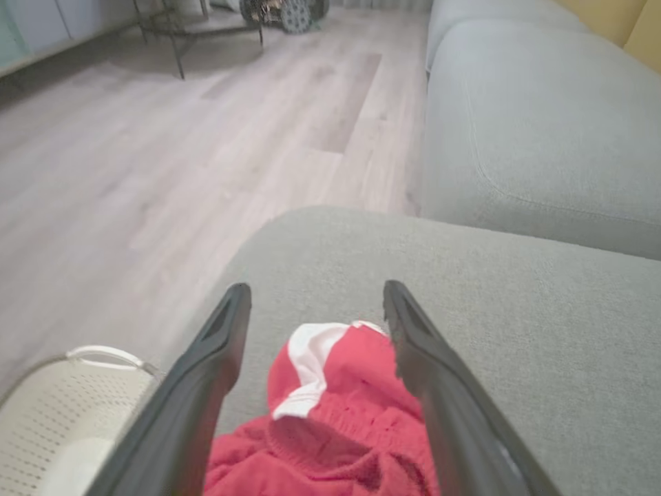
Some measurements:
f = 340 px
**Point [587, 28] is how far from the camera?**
128.7 cm

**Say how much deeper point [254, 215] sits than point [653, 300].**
64.1 cm

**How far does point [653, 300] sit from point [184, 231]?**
89.5 cm

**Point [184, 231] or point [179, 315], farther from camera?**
Point [184, 231]

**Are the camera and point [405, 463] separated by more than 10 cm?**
Yes

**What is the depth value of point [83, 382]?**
48.2 cm

